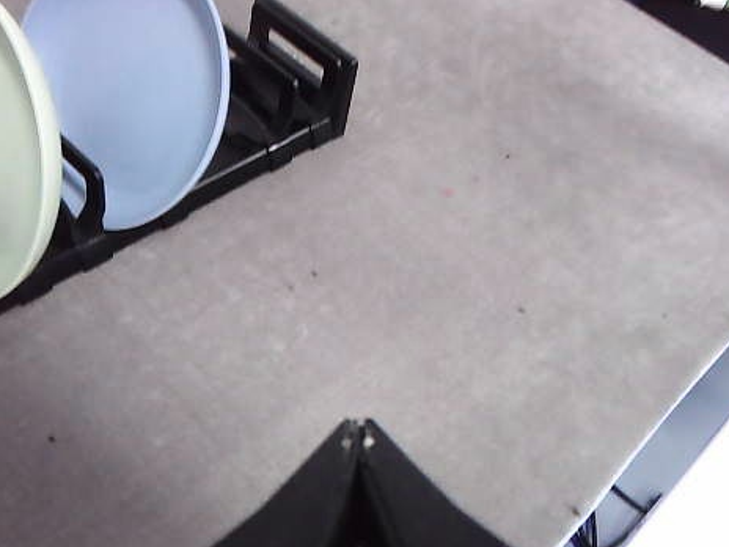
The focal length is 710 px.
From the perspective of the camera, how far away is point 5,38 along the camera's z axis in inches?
15.52

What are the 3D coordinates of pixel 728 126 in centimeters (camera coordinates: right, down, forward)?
(38.9, -15.7, 77.8)

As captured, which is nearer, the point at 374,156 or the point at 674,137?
the point at 374,156

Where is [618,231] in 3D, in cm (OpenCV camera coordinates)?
(22.5, -3.7, 63.9)

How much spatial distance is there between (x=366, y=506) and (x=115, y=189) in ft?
1.471

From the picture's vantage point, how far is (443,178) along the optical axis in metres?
0.639

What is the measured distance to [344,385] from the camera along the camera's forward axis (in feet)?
1.596

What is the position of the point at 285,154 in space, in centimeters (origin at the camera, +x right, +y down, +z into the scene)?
(-6.7, -10.0, 60.7)

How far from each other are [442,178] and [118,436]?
0.352 meters

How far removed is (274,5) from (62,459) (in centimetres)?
41.0

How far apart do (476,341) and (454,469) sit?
10.6 cm

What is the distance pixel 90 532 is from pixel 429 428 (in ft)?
0.717

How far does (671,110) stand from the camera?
2.541 feet

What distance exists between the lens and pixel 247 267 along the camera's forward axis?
1.761ft

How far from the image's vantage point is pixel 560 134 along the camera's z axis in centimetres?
71.3

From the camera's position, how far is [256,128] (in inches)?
23.82

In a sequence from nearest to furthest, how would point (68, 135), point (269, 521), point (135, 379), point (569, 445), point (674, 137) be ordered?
point (269, 521)
point (135, 379)
point (569, 445)
point (68, 135)
point (674, 137)

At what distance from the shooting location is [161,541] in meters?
0.401

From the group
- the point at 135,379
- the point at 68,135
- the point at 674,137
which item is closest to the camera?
the point at 135,379

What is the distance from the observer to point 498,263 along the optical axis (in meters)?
0.587

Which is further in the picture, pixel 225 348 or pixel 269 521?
pixel 225 348

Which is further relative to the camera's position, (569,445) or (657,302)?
(657,302)

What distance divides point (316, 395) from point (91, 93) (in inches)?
10.76
